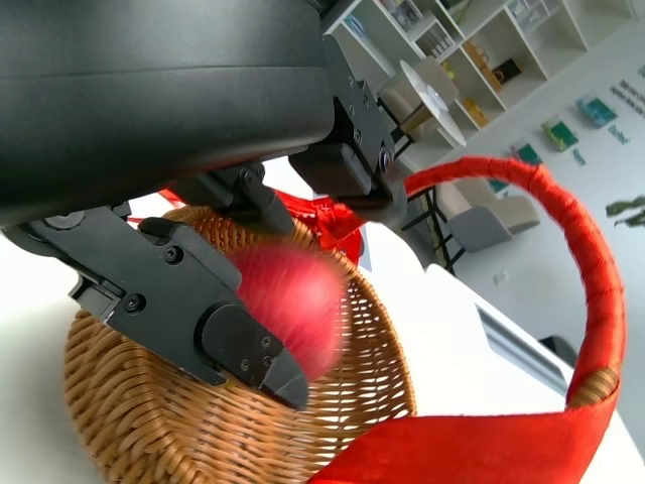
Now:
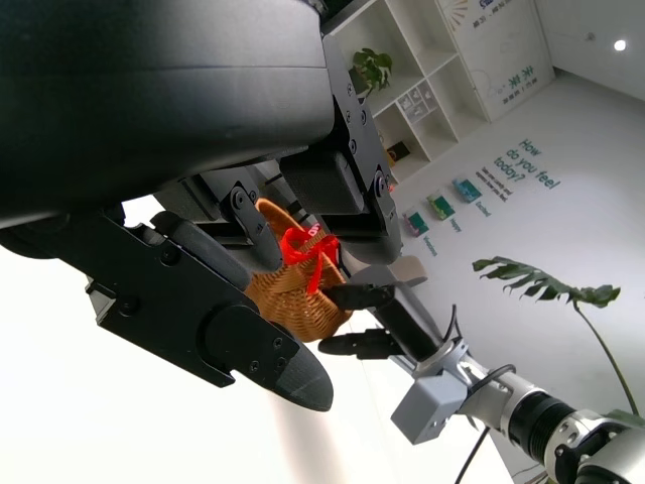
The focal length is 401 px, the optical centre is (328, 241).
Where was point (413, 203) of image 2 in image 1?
[523, 133]
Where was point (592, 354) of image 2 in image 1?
out of view
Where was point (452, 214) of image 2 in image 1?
[574, 143]
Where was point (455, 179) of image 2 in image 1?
[580, 100]
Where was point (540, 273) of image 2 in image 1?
out of view
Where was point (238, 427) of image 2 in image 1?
out of view
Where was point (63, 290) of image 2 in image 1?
out of view
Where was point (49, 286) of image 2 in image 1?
out of view
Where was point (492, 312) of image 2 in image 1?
[624, 262]
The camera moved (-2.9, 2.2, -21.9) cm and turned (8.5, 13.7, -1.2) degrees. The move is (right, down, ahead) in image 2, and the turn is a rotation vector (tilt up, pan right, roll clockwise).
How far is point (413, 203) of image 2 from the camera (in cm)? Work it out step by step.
In image 1: (523, 133)
Lens distortion: small
With the camera's turn undone = (523, 133) rotated by (-8.5, -13.7, 1.2) degrees = (413, 204)
Disparity in y = 204 - 203 = 1 px, too small to triangulate
Depth by eye ≈ 383.6 cm
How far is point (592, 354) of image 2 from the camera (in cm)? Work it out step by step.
In image 1: out of view, so can't triangulate
Depth by eye ≈ 233.3 cm
